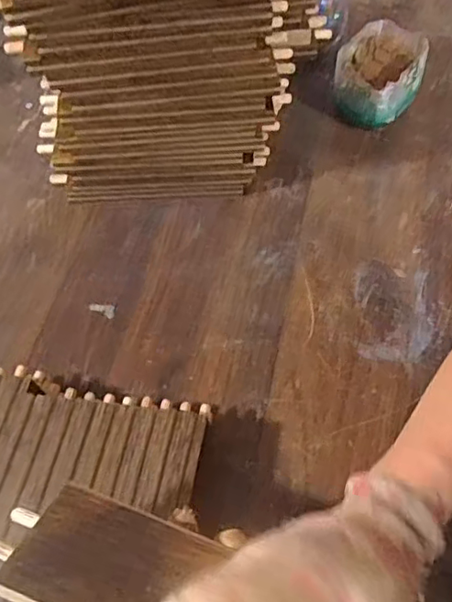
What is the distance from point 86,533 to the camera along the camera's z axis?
1.098ft

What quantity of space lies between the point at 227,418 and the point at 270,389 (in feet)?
0.142

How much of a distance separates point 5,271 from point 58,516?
31.6cm

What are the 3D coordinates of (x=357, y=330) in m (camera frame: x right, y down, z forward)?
(0.121, 0.027, 0.538)

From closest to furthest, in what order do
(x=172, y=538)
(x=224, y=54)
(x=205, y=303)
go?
1. (x=172, y=538)
2. (x=224, y=54)
3. (x=205, y=303)

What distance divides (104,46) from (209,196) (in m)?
0.187

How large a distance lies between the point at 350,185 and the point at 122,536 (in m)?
0.420

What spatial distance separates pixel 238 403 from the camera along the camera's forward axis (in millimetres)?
512

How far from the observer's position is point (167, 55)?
0.483 metres

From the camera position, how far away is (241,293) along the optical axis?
56.4cm

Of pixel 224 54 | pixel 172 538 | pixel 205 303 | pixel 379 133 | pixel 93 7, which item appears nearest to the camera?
pixel 172 538

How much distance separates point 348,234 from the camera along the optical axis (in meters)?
0.591

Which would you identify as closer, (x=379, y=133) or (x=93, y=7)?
(x=93, y=7)

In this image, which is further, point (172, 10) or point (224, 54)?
point (224, 54)

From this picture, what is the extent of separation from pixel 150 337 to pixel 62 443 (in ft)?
0.435

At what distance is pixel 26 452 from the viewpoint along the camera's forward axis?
1.453ft

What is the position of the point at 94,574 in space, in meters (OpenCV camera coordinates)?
(-0.067, 0.142, 0.319)

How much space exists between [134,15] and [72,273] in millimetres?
237

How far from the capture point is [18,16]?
1.372 ft

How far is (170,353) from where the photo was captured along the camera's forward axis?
540mm

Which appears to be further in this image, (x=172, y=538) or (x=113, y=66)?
(x=113, y=66)

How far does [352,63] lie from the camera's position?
2.132 feet

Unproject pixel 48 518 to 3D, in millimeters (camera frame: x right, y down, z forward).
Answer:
(-97, 120, 343)
